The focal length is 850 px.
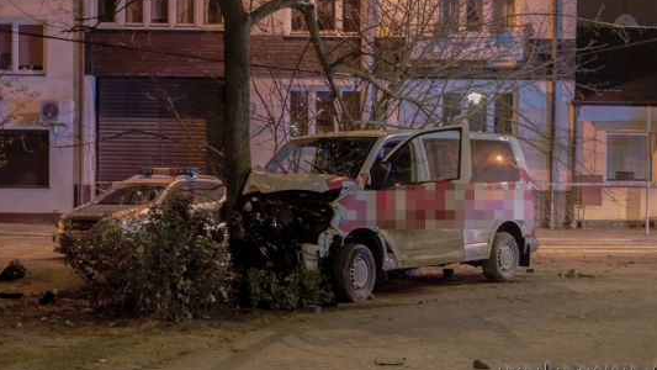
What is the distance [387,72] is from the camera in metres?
14.6

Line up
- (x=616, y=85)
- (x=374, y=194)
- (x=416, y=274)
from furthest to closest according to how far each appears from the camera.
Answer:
(x=616, y=85) → (x=416, y=274) → (x=374, y=194)

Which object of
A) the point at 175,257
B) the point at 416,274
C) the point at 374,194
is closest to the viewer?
the point at 175,257

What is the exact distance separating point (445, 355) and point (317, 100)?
983cm

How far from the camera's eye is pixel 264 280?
9739mm

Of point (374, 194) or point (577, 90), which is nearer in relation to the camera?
point (374, 194)

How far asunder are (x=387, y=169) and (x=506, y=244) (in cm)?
315

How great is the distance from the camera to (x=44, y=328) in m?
8.52

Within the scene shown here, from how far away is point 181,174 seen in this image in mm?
17252

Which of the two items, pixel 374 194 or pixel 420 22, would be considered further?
pixel 420 22

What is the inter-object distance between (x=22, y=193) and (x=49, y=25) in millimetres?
4819

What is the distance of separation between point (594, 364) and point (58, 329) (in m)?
5.12

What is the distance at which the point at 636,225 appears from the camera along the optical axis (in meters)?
23.3

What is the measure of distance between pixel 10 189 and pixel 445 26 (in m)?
13.7

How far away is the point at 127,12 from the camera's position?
76.1 feet

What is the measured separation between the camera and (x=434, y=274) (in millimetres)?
13867

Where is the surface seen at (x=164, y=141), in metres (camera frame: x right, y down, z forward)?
(-4.44, -1.19, 23.00)

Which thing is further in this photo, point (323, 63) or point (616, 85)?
point (616, 85)

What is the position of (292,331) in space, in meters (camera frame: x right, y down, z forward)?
(-0.37, 1.49, 8.67)

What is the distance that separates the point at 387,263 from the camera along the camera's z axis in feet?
35.5

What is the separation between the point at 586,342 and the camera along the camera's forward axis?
26.6ft

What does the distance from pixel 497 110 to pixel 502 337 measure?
10.5 meters

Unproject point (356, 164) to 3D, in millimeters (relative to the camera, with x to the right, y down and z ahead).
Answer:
(355, -255, 10644)
